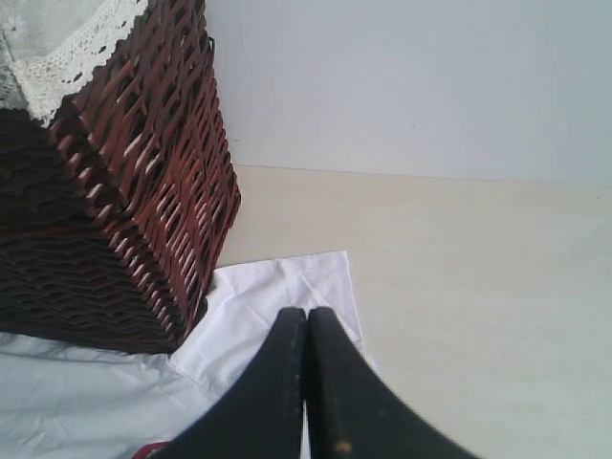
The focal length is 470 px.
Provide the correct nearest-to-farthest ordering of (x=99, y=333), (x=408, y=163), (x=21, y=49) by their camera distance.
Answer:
(x=21, y=49)
(x=99, y=333)
(x=408, y=163)

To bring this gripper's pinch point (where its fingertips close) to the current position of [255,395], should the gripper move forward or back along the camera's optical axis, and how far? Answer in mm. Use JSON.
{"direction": "back", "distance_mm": 43}

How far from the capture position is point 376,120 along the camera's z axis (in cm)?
54.1

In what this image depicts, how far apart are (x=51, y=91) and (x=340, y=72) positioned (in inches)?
13.16

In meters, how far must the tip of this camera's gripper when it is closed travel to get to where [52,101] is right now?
0.18

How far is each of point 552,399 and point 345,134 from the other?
34.1cm

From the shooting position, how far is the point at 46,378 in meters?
0.45

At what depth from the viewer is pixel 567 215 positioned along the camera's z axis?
1.837 ft

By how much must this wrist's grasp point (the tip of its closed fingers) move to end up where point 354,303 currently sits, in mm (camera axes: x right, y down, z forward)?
(50, 62, 370)

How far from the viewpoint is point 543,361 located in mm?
451

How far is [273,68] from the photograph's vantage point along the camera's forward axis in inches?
19.82

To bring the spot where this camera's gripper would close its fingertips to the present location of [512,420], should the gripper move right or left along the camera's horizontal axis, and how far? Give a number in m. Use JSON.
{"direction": "right", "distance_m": 0.181}

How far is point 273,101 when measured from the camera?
1.762 feet

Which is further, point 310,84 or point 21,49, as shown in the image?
point 310,84

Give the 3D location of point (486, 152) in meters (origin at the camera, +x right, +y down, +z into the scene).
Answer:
(0.215, -0.070, 0.561)

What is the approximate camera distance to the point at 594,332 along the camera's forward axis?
46.9cm

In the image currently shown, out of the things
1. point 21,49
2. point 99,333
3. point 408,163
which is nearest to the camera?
point 21,49

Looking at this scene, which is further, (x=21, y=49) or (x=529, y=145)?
(x=529, y=145)

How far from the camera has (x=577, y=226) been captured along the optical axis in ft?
1.81

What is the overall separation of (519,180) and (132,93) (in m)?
0.48

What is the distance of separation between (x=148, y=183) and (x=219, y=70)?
0.23 m

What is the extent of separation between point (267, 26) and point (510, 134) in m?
0.29

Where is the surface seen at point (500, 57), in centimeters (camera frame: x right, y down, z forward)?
(19.2, -15.0, 46.6)

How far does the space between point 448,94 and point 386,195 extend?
0.14 meters

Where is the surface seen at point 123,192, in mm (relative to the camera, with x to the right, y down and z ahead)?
(-111, -11, 290)

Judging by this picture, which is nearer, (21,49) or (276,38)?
(21,49)

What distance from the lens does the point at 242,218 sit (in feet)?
1.84
